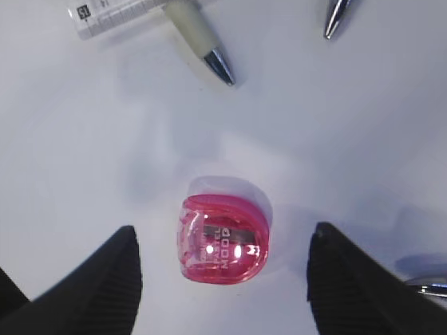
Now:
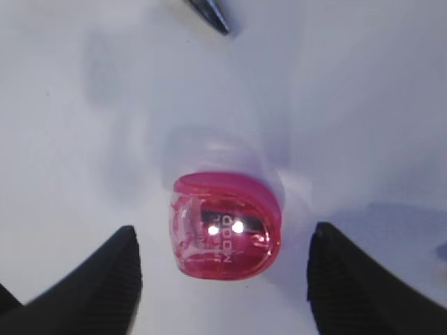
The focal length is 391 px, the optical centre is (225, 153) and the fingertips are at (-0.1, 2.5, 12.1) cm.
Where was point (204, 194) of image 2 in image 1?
[207, 210]
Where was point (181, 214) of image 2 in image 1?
[187, 228]
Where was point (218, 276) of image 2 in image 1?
[216, 281]
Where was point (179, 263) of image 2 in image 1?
[183, 269]
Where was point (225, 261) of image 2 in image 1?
[222, 267]
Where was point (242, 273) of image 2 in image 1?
[236, 278]
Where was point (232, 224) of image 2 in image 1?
[229, 236]
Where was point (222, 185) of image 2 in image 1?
[222, 203]
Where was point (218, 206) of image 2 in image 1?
[218, 221]
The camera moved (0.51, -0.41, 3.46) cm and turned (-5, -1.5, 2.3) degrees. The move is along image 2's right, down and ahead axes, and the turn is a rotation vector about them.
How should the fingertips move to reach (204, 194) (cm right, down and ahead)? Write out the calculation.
Same point in image 1: (207, 210)
Lens distortion: small
With the camera's turn undone = (207, 210) rotated by (5, 1.5, -2.3) degrees = (219, 176)
Disparity in y = 176 - 194 = -18 px
Pixels from centre = 176 - 153 = 23 px
Depth = (focal length · move down - pixels from centre · move ahead) / disparity = (391 · (-0.41) - 23 · 3.46) / (-18) = (-160.31 - 79.58) / (-18) = -239.89 / (-18) = 13.3 cm
Right of the camera = (x - centre x) · depth / focal length = (204 - 225) · 13.3 / 391 = -0.7 cm
Down from the camera = (y - centre y) · depth / focal length = (194 - 153) · 13.3 / 391 = 1.4 cm
From the fingertips = (right, down, depth) - fingertips = (-0.7, 1.4, 13.3) - (-0.1, 2.5, 12.1) = (-0.6, -1.1, 1.2) cm
Is that point where the fingertips would close? no
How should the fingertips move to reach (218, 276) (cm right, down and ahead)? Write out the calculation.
Same point in image 1: (216, 281)
Lens distortion: small
With the camera's turn undone = (216, 281) rotated by (5, 1.5, -2.3) degrees = (231, 244)
Disparity in y = 244 - 276 = -32 px
Pixels from centre = 244 - 153 = 91 px
Depth = (focal length · move down - pixels from centre · move ahead) / disparity = (391 · (-0.41) - 91 · 3.46) / (-32) = (-160.31 - 314.86) / (-32) = -475.17 / (-32) = 14.8 cm
Right of the camera = (x - centre x) · depth / focal length = (218 - 225) · 14.8 / 391 = -0.3 cm
Down from the camera = (y - centre y) · depth / focal length = (276 - 153) · 14.8 / 391 = 4.7 cm
From the fingertips = (right, down, depth) - fingertips = (-0.3, 4.7, 14.8) - (-0.1, 2.5, 12.1) = (-0.2, 2.2, 2.7) cm
Is that point where the fingertips would close? no
